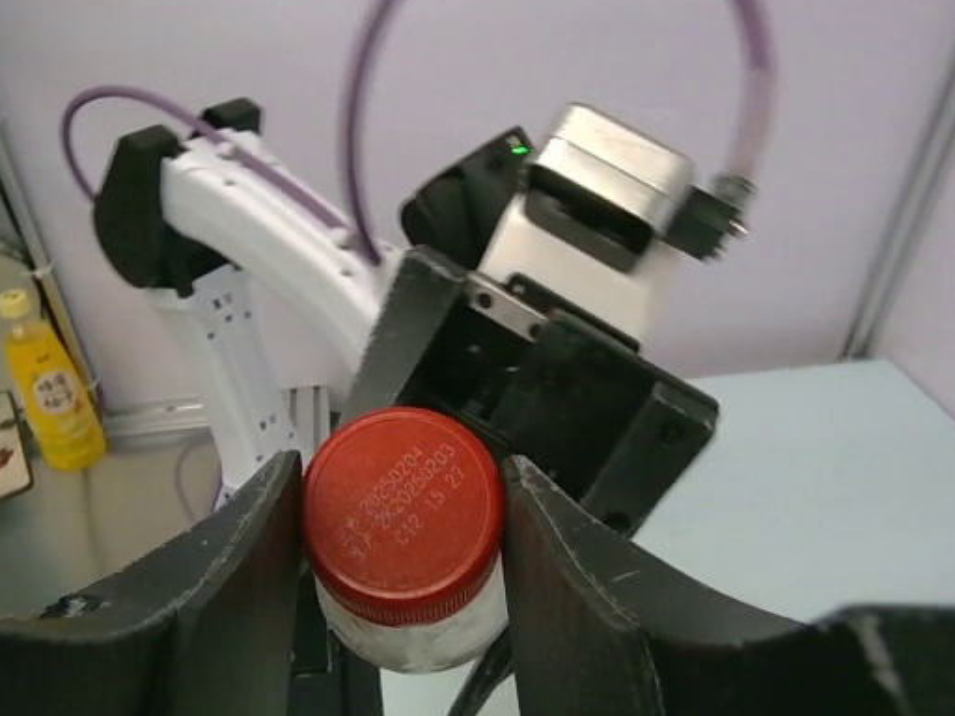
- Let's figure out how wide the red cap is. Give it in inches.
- About 1.4 inches.
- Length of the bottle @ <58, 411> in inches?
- close to 8.6 inches
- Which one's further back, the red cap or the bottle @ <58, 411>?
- I think the bottle.
